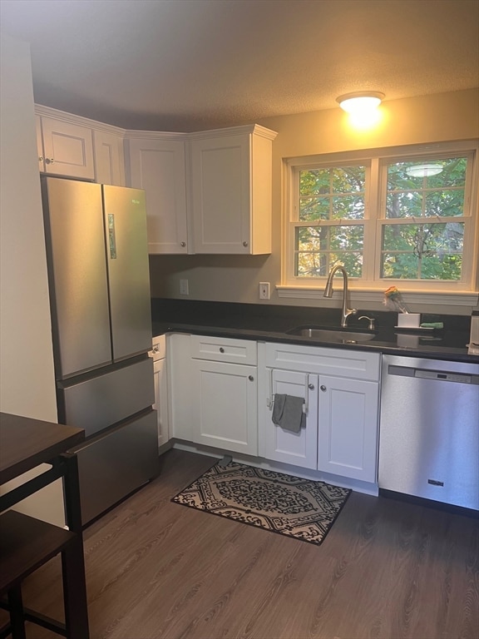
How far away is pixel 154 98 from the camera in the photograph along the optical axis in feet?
8.91

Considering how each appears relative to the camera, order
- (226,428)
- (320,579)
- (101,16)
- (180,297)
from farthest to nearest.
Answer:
(180,297), (226,428), (320,579), (101,16)

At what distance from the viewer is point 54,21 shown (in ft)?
5.81

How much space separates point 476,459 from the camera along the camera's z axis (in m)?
2.37

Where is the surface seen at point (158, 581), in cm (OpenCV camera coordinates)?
(-35, 112, 209)

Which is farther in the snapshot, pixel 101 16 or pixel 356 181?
pixel 356 181

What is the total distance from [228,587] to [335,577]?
0.46 metres

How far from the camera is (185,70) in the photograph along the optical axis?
227 cm

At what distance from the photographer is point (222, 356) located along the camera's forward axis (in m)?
3.01

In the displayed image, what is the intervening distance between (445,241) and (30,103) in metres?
2.35

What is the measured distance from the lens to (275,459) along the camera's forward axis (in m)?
2.93

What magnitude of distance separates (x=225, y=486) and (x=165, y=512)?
0.40m

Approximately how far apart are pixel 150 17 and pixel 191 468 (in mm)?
2424

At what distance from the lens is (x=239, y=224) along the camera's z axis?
315 centimetres

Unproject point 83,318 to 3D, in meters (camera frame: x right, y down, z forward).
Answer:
(-0.75, -0.01, 2.35)

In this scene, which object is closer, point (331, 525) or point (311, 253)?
point (331, 525)

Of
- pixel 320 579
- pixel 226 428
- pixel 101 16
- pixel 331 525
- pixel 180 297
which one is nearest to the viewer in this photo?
pixel 101 16

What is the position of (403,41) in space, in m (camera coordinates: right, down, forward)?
(0.67, -1.13, 1.97)

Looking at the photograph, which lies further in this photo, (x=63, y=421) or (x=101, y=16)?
(x=63, y=421)

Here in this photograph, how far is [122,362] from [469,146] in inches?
91.1

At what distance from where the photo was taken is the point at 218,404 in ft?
10.1

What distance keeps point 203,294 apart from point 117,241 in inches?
50.0

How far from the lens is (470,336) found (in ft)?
8.30
